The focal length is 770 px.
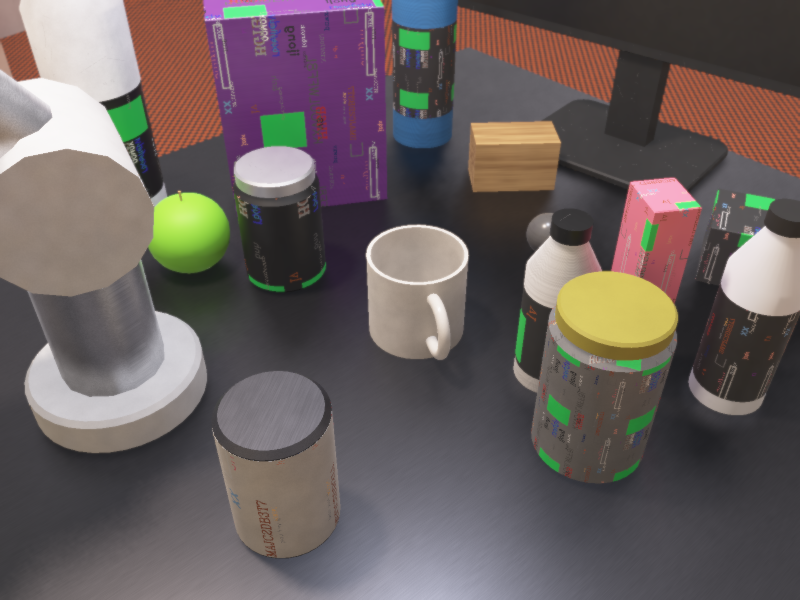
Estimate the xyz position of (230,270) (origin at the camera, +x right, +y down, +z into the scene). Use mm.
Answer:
(-169, -29, 766)

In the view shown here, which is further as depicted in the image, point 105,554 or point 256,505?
point 105,554

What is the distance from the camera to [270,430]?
460 mm

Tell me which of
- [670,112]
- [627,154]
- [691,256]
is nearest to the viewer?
[691,256]

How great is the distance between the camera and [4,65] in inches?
100.23

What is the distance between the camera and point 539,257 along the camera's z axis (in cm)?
57.6

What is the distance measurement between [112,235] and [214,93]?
9.318 ft

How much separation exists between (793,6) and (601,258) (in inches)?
12.02

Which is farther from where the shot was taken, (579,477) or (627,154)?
(627,154)

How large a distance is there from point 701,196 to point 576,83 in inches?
98.69

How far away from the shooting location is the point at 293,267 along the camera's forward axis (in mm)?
715

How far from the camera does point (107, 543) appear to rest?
0.526 m

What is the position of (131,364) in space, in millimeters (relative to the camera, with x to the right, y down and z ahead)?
(-202, 49, 578)

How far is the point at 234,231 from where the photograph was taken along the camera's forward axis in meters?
0.820

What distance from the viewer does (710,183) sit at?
0.894 metres

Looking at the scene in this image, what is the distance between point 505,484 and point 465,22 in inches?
140.26

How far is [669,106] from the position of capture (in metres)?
3.044

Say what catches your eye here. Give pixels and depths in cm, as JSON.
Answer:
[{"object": "mug", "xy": [417, 302], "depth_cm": 62.6}]
